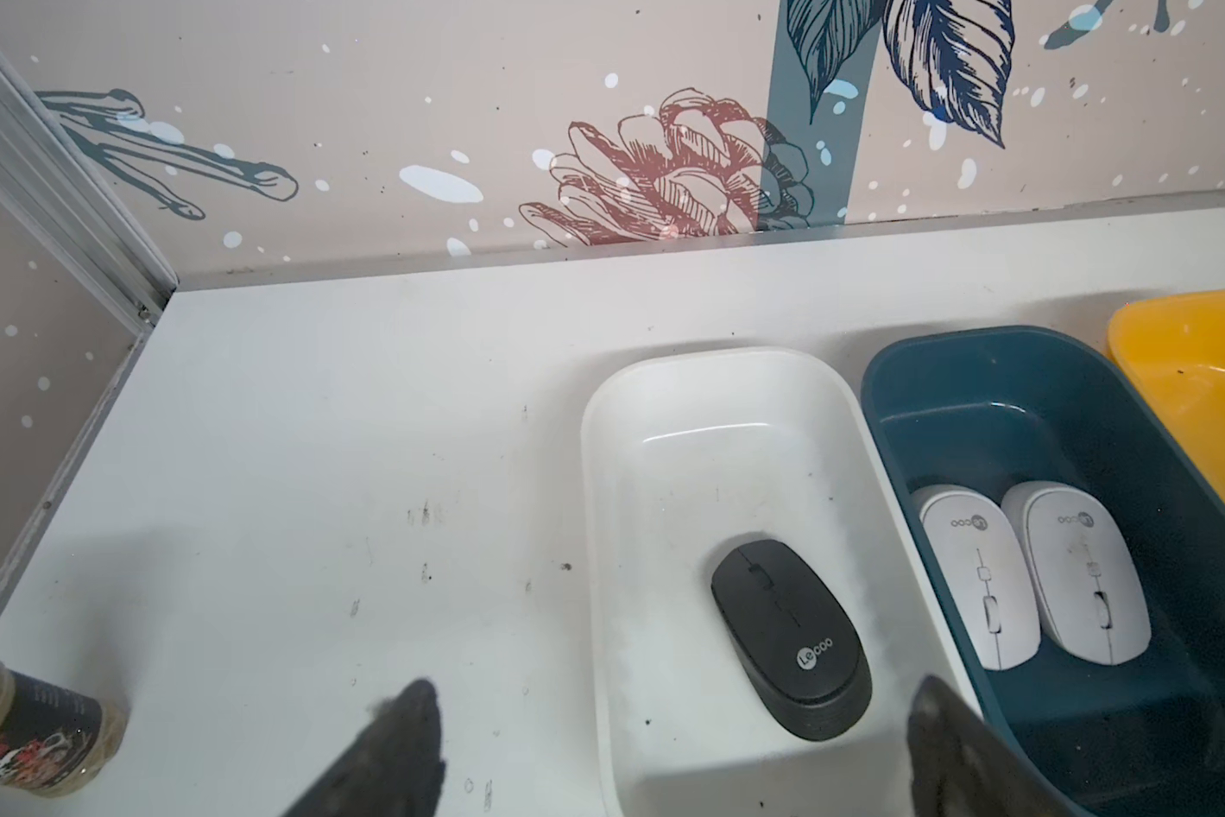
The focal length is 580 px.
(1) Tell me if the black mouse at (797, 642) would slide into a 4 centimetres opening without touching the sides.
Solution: No.
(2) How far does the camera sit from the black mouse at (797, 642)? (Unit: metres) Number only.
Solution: 0.295
